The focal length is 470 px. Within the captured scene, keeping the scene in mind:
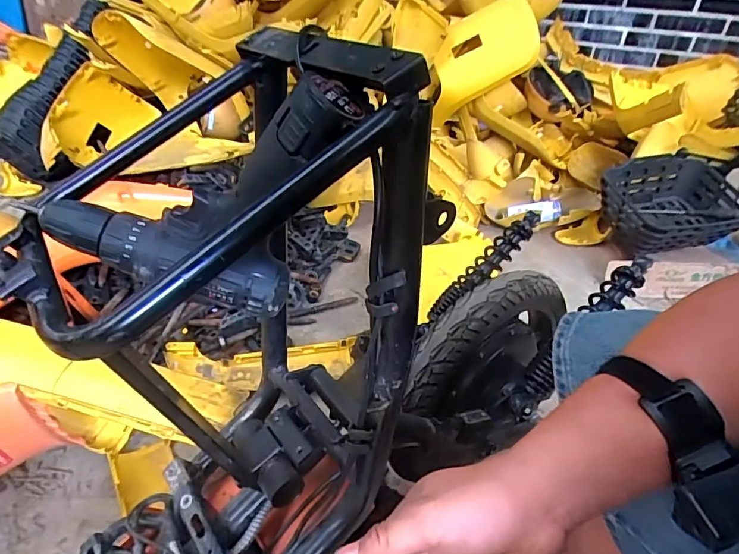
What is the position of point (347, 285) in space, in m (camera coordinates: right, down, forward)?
(-0.059, 0.022, 1.264)

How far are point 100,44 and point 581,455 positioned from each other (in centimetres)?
162.3

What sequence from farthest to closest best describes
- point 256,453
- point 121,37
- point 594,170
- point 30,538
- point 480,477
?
point 594,170 → point 121,37 → point 30,538 → point 256,453 → point 480,477

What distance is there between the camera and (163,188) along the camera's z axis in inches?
46.19

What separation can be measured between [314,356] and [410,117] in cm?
79.4

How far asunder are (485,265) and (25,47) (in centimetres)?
207.5

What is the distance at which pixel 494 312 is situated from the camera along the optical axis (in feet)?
2.072

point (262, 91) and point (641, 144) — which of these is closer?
point (262, 91)

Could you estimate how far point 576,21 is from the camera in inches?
79.53

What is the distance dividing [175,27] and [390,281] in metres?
1.504

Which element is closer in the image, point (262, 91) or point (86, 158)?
point (262, 91)

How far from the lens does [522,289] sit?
0.662 metres

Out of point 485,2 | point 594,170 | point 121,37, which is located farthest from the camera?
point 485,2

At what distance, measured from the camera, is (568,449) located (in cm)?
29.0

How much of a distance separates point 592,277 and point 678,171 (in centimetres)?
42.0

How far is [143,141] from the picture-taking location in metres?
0.390

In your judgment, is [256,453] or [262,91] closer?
[262,91]

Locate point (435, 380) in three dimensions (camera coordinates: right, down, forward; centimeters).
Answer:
(8.6, 13.5, 61.2)

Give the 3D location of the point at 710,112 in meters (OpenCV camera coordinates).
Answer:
(1.204, -0.581, 1.657)

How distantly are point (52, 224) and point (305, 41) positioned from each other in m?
0.229

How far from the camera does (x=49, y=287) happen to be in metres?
0.274

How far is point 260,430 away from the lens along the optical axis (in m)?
0.525

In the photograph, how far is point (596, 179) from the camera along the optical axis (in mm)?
1704
